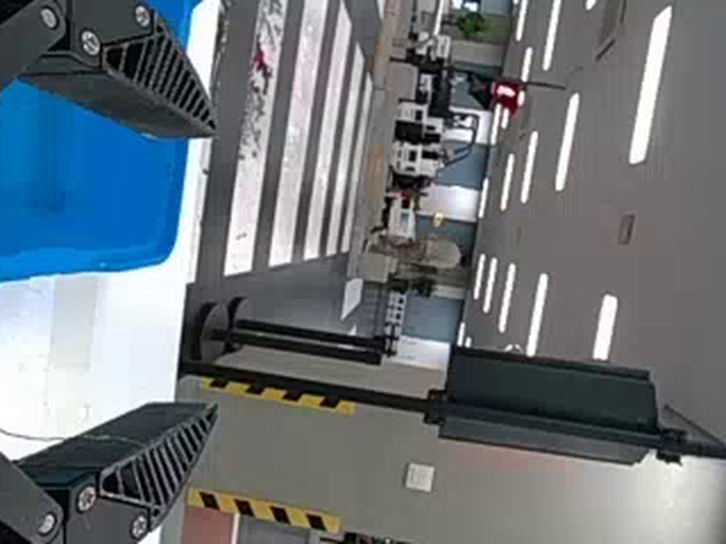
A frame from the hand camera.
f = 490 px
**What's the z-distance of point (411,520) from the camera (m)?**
~2.32 m

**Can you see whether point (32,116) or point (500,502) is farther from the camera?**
point (500,502)

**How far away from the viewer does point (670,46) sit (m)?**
~3.61 m

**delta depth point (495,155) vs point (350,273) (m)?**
~2.79 m

